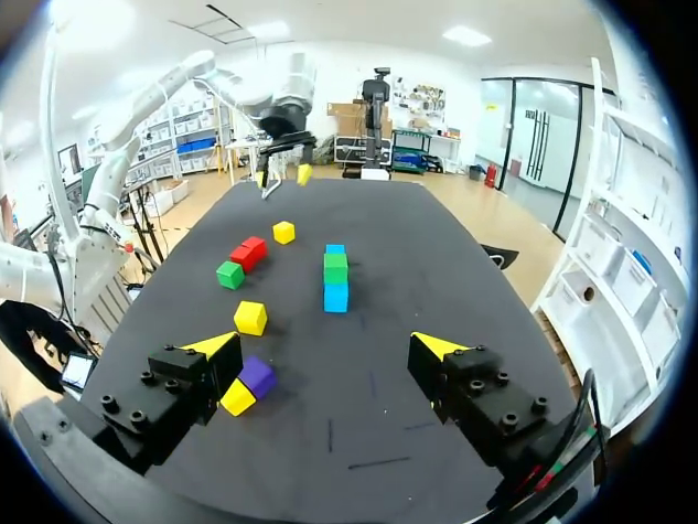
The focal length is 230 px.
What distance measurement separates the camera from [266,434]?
0.168 metres

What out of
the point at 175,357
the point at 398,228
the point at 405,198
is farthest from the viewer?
the point at 405,198

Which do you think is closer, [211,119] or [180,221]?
[180,221]

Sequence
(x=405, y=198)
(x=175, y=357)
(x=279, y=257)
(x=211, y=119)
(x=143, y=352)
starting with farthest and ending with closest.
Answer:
(x=211, y=119) → (x=405, y=198) → (x=279, y=257) → (x=143, y=352) → (x=175, y=357)

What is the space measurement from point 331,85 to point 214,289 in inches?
174.68

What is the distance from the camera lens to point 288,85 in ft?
1.294

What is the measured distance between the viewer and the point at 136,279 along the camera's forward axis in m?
1.299

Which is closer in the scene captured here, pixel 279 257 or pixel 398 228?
pixel 279 257

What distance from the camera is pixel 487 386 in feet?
0.198

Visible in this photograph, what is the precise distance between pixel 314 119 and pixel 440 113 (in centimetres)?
254.6

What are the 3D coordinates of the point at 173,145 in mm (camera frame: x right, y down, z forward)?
(-3503, -2357, 3263)

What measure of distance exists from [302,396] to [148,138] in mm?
4026

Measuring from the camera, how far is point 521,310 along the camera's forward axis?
1.022ft

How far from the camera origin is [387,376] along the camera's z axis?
0.765 ft

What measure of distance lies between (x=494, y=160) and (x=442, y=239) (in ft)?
15.673

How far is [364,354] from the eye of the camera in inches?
10.09

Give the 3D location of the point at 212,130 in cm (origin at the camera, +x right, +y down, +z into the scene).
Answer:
(-261.1, -254.6, 341.2)

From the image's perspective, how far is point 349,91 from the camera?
3.437 meters

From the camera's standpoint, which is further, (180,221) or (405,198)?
(180,221)

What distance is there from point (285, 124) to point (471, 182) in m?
4.395

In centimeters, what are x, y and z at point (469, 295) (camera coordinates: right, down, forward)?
(19.7, 5.5, 34.4)

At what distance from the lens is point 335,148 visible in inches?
139.76

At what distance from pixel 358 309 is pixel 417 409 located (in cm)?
15.7
